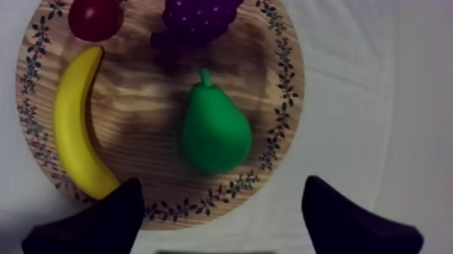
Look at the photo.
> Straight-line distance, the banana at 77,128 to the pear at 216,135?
Roughly 0.116 m in a straight line.
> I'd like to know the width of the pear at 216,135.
Maybe 0.059 m.
